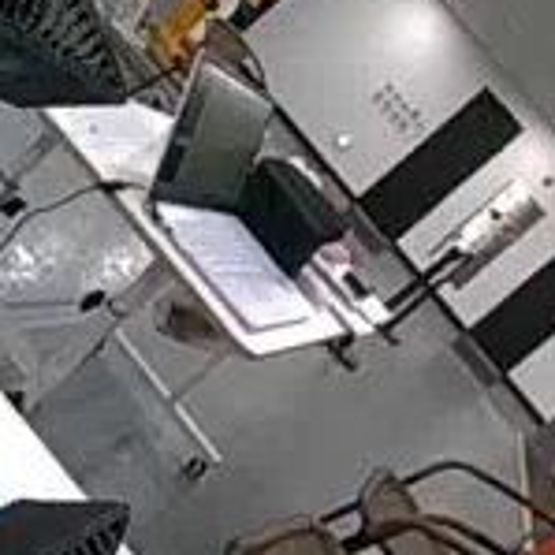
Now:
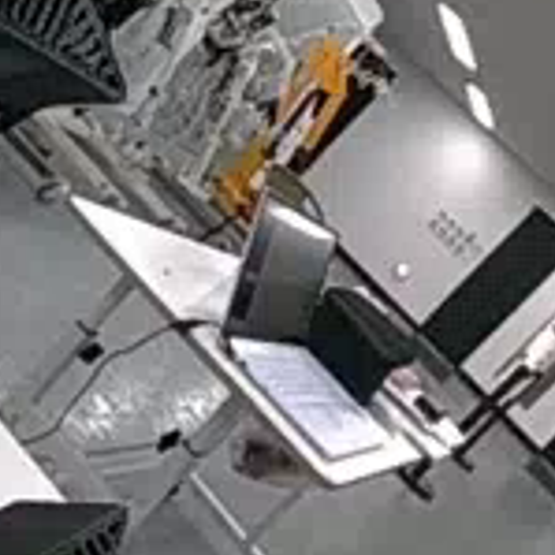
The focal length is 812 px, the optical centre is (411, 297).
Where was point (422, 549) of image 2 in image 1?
[343, 417]
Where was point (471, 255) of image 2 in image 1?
[414, 131]
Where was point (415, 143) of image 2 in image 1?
[366, 8]
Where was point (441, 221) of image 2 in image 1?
[386, 94]
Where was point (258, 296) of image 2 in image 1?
[189, 160]
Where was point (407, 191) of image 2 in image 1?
[355, 59]
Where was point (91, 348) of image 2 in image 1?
[12, 202]
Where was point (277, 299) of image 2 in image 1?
[208, 165]
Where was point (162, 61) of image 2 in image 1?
out of view
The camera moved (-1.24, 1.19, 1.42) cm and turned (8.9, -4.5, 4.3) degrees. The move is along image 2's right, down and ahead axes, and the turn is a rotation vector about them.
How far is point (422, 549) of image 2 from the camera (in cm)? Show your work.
Same point in image 1: (343, 417)
Lens distortion: small
With the camera's turn undone = (343, 417) rotated by (-8.9, 4.5, -4.3) degrees = (420, 552)
Shift in y = 552 − 549 = 3 px, too small to triangulate
Depth by eye ≈ 402.6 cm
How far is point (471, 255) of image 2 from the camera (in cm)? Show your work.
Same point in image 1: (414, 131)
Lens distortion: small
With the camera's turn undone = (414, 131) rotated by (-8.9, 4.5, -4.3) degrees = (470, 257)
Shift in y = 257 − 255 = 2 px, too small to triangulate
Depth by eye ≈ 842.5 cm
